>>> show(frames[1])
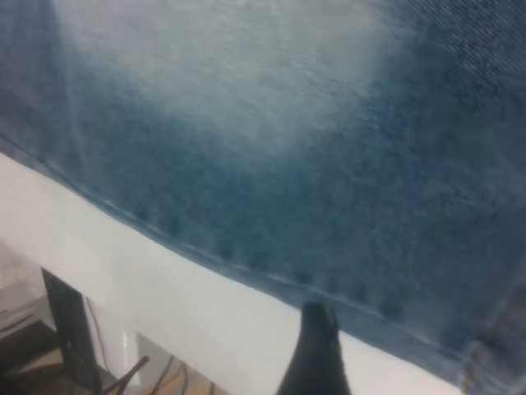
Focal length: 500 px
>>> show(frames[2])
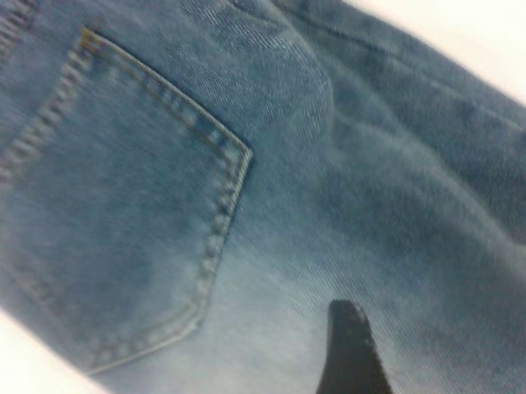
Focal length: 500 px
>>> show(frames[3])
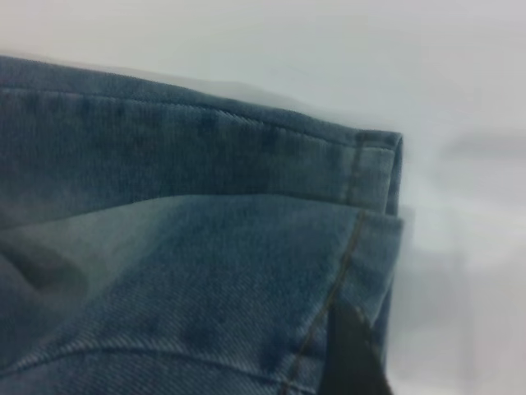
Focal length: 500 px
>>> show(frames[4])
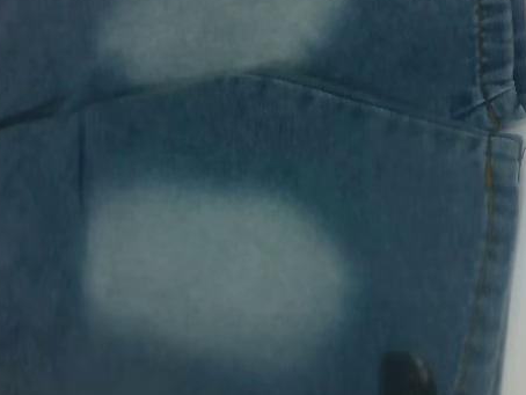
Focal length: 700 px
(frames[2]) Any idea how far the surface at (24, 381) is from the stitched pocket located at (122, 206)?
Approx. 11.5 cm.
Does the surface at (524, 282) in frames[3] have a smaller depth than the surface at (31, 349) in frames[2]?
Yes.
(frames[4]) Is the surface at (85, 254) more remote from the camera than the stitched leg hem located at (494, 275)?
Yes.
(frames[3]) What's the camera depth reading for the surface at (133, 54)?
Approx. 27.8 cm.
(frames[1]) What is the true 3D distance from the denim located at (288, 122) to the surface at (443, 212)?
Approx. 6.1 cm.
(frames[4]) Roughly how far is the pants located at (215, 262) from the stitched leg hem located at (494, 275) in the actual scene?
Approx. 15.3 cm.
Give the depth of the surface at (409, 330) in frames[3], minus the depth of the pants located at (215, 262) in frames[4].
-16.3 cm.
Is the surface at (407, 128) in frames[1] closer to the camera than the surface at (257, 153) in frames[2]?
Yes.
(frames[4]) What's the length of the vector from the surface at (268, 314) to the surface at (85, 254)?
Approx. 12.9 cm.
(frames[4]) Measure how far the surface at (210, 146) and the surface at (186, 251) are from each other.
Approx. 6.4 cm.
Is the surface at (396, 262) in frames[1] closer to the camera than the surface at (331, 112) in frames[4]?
Yes.
